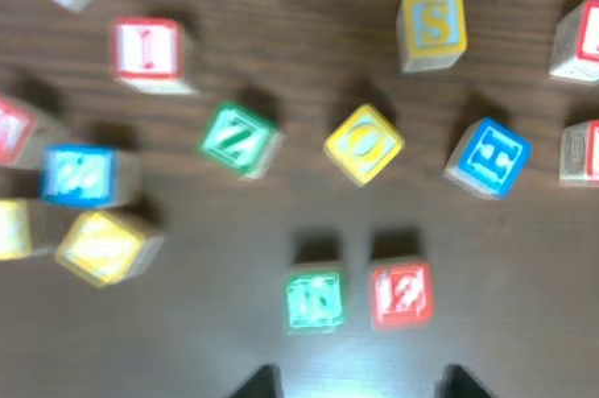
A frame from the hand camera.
Seen from the camera, does reaching the green-faced cube at pixel (240, 142) from its right put the hand between the yellow block at pixel (363, 144) and the green-faced cube at pixel (240, 142)? Return JSON.
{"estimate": "yes"}

From the camera's view, to catch the yellow block at pixel (363, 144) before it topples sideways into the green-faced cube at pixel (240, 142), put the support on its left or right side? Return JSON.
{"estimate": "left"}

